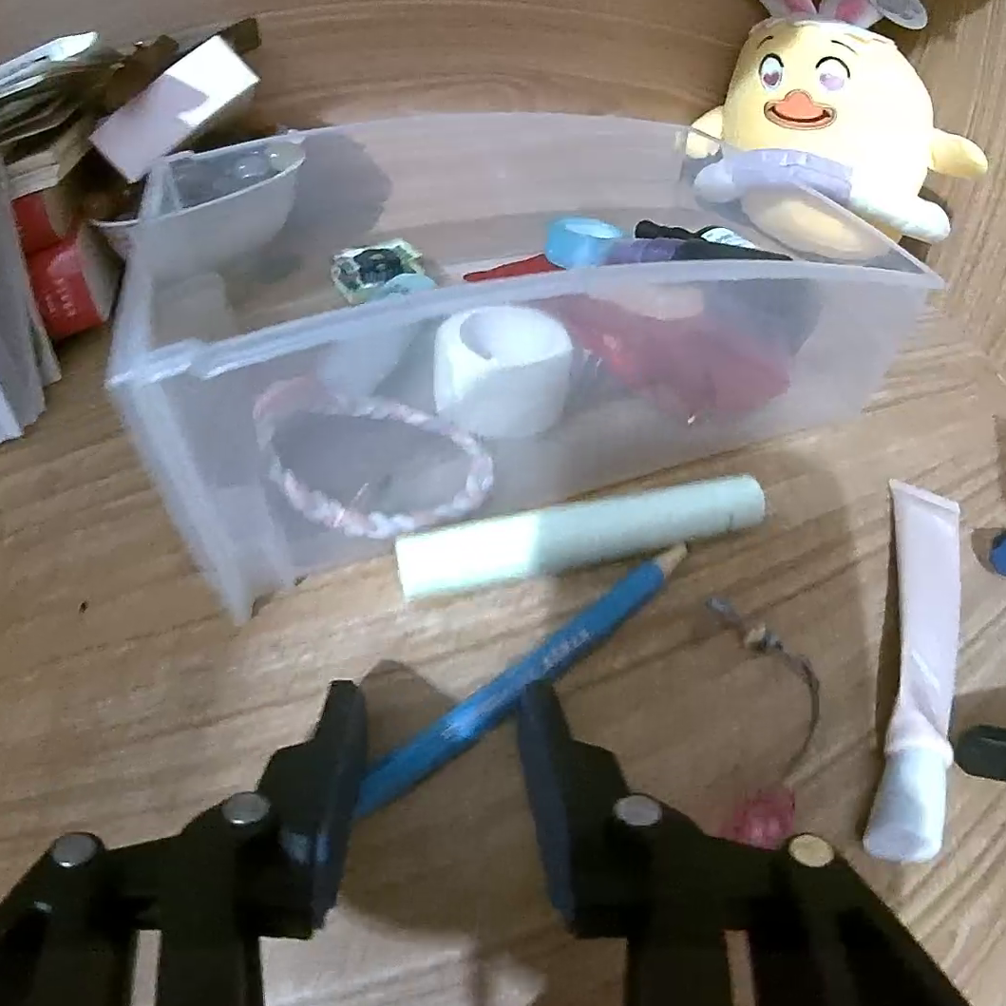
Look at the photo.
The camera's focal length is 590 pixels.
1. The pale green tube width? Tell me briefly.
It's about 0.6 inches across.
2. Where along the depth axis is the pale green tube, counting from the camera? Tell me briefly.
5.6 inches, roughly.
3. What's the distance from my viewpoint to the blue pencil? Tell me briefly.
Maybe 4.9 inches.
